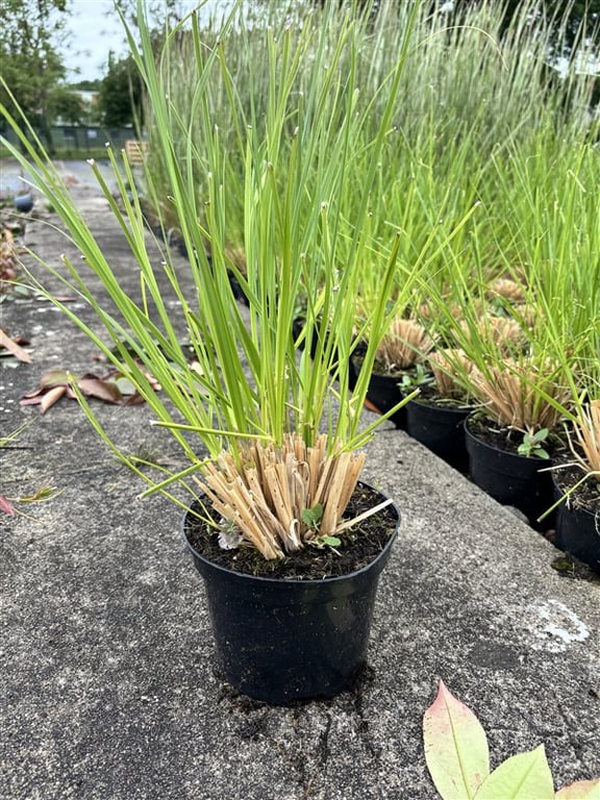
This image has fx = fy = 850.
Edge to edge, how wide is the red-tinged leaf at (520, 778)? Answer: My estimate is 3 cm.
